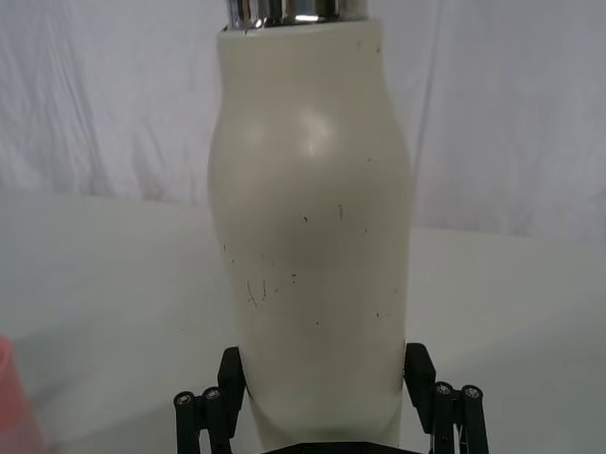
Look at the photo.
If you stretched a string from point column 19, row 116 straight to point column 146, row 23, how long would it be?
33.4 centimeters.

Can you estimate how far point column 211, row 273 is from point column 520, row 126?
35.2 centimeters.

Point column 126, row 88 vs point column 520, row 126, which is nearer the lens?
Point column 520, row 126.

Looking at this photo, would you say point column 473, row 154 is nearer to the camera than point column 19, row 116?
Yes.

Which is closer to where the photo was taken from, point column 146, row 23 or point column 211, row 273?
Point column 211, row 273.

What's the 3D distance point column 86, row 318 to point column 473, row 154?
42.0 centimeters.

Let me know the depth of point column 86, row 318.
34.3 centimeters.

